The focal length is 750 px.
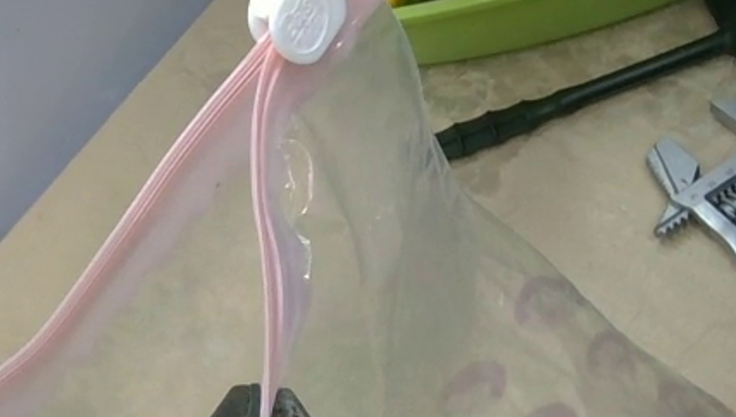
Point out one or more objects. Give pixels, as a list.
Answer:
- pink zipper (268,178)

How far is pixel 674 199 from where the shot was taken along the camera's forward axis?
1.275 feet

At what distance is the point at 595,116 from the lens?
439 mm

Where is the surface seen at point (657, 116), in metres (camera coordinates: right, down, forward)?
(0.155, -0.050, 0.426)

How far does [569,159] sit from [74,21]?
15.19 inches

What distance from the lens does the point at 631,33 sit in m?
0.455

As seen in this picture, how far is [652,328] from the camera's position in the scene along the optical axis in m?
0.378

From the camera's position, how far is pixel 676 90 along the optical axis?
0.429m

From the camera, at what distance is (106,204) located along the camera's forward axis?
1.816 ft

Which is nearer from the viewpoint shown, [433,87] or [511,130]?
[511,130]

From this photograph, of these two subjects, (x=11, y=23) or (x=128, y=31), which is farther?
(x=128, y=31)

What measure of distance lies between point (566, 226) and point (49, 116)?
1.358ft

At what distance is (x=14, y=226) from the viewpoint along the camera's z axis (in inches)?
24.06

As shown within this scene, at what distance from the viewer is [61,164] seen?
61.7 centimetres

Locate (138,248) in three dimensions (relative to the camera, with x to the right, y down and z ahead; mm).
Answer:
(-49, 9, 155)

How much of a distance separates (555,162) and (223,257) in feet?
0.714

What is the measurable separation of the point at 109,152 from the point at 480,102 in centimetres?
29.5

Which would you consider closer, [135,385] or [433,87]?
[135,385]
